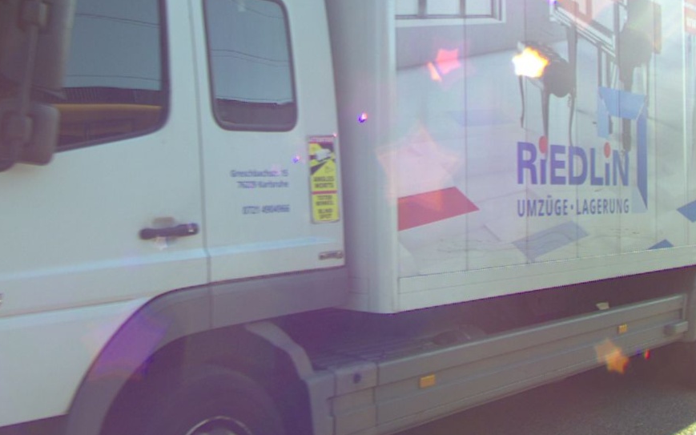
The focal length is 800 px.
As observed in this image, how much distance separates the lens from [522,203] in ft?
14.9

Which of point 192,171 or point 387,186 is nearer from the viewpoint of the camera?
point 192,171

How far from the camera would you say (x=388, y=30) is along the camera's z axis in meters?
3.67

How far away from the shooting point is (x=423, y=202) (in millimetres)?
3842

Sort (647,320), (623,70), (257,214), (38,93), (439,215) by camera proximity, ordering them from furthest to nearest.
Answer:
1. (647,320)
2. (623,70)
3. (439,215)
4. (257,214)
5. (38,93)

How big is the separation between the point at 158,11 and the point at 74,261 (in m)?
0.98

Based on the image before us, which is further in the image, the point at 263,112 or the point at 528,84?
the point at 528,84

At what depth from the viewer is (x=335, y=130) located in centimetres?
377

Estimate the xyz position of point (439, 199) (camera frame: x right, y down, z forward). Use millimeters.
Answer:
(421, -83, 3939)

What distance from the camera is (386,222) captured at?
12.1ft

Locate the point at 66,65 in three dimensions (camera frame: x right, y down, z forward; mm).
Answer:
(-897, -466, 2417)

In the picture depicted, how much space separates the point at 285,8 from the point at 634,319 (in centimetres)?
368

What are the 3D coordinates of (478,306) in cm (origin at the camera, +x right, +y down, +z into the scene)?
(87, 59, 572)

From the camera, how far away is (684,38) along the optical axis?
20.7 ft

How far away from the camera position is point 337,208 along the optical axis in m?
3.62

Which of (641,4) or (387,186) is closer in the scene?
(387,186)

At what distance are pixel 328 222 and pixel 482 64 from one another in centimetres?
128

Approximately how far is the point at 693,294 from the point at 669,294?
0.44 meters

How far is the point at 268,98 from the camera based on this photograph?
10.7 ft

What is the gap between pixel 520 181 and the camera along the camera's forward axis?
449cm

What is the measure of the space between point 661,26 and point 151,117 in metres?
4.26

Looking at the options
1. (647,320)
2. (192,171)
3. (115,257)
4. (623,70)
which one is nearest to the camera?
(115,257)

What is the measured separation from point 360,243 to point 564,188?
5.33 feet
